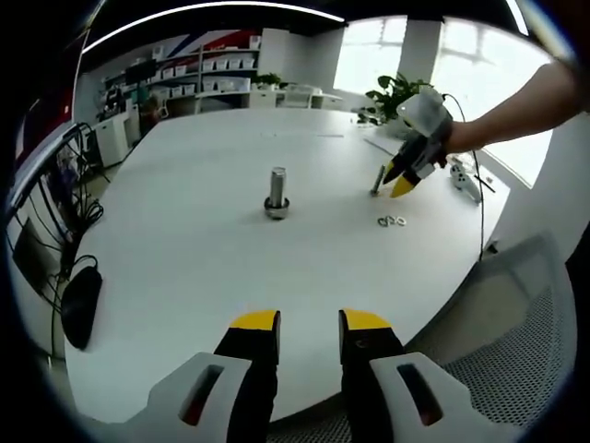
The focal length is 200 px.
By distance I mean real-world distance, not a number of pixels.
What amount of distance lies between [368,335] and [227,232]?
0.210 m

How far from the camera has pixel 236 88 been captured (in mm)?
2375

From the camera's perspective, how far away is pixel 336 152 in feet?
1.651

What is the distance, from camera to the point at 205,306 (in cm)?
15.9

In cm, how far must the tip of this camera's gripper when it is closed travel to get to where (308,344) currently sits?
6.2

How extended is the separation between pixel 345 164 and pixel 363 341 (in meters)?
0.426

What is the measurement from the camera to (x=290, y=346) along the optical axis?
14.7cm

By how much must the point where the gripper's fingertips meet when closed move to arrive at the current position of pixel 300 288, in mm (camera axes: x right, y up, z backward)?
(-4, -15, -70)

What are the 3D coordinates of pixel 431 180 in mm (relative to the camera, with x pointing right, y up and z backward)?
(380, 134, -498)

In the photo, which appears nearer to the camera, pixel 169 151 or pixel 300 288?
pixel 300 288

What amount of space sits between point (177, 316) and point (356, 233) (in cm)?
24.4

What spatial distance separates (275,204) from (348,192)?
15.5 centimetres

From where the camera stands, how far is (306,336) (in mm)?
156

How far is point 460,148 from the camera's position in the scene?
0.755 feet

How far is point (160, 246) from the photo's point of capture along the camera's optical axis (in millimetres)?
199

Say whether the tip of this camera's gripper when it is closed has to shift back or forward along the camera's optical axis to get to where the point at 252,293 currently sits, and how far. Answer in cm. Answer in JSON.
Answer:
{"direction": "forward", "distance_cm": 5.7}

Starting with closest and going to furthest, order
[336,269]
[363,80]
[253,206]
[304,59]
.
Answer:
1. [336,269]
2. [253,206]
3. [363,80]
4. [304,59]

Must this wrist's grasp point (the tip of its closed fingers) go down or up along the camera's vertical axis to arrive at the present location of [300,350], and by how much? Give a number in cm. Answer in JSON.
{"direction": "down", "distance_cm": 5.9}

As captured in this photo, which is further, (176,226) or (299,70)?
(299,70)

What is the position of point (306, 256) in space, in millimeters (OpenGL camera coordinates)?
(-1, -37, -227)

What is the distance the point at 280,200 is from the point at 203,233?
4.42 inches

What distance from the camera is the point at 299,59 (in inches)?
145.88

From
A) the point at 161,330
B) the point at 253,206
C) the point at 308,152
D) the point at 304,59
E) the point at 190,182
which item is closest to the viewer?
the point at 161,330

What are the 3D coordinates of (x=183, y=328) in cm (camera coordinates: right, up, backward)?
(-11.6, -9.7, -13.7)

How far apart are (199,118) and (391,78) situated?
967 mm

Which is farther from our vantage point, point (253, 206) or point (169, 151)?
point (169, 151)

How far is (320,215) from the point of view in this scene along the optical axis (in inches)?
11.29
